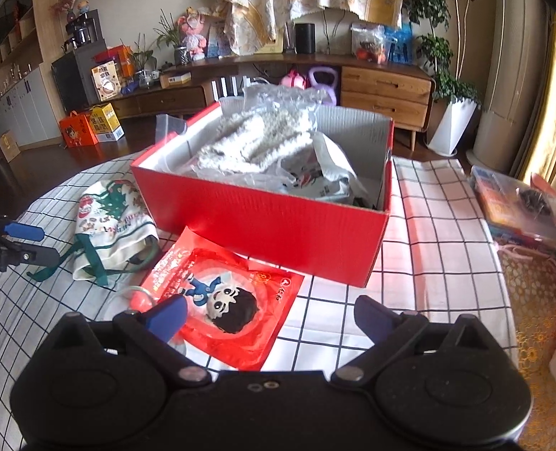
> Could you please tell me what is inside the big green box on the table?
The box is actually red, holding plastic-wrapped items.
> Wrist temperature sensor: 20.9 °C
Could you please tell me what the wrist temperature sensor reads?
It reads 20.9 °C.
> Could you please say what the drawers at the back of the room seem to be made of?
They seem to be wood.
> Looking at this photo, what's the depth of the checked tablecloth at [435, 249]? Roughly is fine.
28 cm
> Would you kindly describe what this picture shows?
A black gripper is in front of a table with a checked cloth, on which sit an open box of plastic-wrapped items, a flat packet with a cartoon figure and a cloth bag, with furniture and plants in the room behind.
